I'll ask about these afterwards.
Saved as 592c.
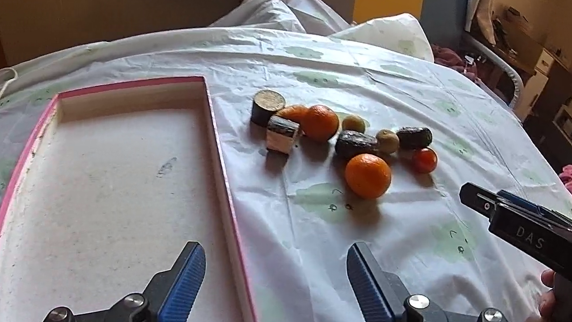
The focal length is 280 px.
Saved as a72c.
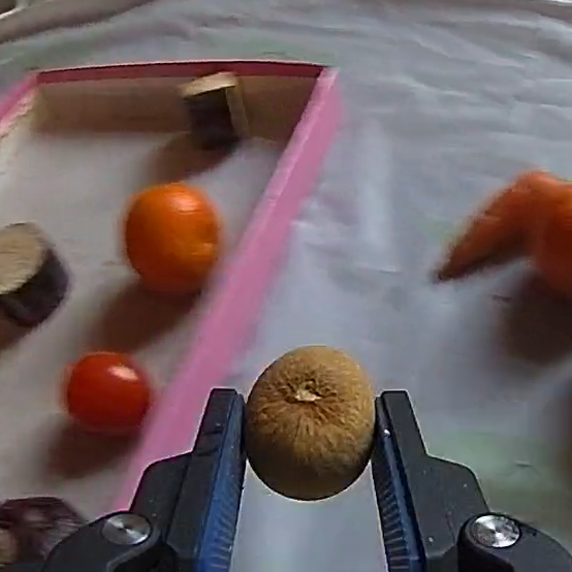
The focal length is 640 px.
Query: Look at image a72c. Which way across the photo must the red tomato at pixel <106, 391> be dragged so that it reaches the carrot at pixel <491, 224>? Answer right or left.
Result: right
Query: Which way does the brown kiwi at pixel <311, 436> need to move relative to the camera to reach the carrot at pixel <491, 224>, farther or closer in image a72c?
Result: farther
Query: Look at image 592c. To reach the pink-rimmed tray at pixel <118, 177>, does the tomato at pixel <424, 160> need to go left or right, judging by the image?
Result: left
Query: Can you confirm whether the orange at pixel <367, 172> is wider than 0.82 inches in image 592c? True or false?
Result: true
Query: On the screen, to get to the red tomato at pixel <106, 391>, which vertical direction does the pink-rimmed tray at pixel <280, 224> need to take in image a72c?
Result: down
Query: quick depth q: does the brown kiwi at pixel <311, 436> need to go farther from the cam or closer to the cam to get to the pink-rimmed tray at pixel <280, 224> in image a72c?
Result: farther
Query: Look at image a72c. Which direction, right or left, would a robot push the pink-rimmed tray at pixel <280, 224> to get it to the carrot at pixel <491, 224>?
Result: right
